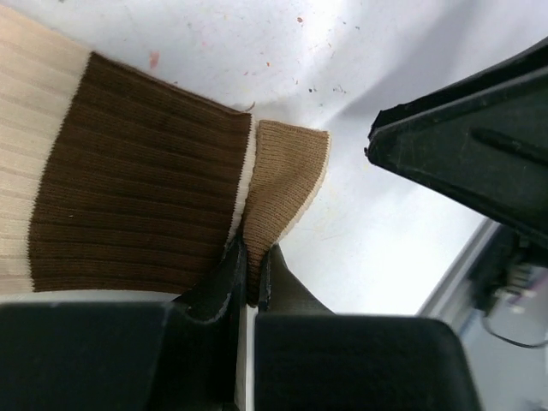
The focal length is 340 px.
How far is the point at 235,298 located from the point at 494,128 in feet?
0.326

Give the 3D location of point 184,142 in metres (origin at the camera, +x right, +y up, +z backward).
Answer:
(-0.035, 0.025, -0.131)

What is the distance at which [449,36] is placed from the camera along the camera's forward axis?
228mm

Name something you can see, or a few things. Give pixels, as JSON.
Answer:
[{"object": "brown band", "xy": [137, 214]}]

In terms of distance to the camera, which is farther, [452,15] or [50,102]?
[452,15]

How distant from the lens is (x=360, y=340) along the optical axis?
3.2 centimetres

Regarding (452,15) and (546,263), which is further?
(546,263)

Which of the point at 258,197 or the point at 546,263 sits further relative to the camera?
the point at 546,263

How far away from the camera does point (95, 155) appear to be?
0.370 ft

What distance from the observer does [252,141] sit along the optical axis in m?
0.147

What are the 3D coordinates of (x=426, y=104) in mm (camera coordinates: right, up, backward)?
(68, 46, -148)

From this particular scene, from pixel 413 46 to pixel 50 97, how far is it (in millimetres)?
198

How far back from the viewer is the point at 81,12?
0.105 m

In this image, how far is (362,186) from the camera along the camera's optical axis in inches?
7.94

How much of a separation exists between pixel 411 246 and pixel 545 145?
0.491ft

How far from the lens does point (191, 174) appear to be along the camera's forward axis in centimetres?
13.4

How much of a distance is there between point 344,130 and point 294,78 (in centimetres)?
4.3

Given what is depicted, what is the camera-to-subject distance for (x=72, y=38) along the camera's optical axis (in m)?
0.105
